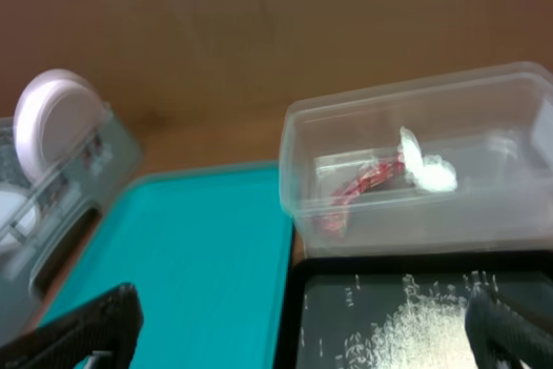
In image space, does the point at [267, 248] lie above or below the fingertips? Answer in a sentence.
The point at [267, 248] appears above the fingertips in the image.
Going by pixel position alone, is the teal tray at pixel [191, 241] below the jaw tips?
No.
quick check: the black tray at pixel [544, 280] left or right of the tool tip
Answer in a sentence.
In the photo, the black tray at pixel [544, 280] is found to the right of the gripper.
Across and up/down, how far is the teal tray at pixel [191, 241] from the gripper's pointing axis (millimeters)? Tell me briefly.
Move the gripper 155 millimeters left and 204 millimeters down.
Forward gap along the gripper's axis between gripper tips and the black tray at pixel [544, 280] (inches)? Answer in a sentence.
Looking down the gripper's axis, the fingertips are behind the black tray at pixel [544, 280] by 7.2 inches.
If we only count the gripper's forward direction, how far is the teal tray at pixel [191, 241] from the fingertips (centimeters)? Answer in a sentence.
Projected onto the approach axis, the distance from the fingertips to the teal tray at pixel [191, 241] comes to 32.0 centimeters.
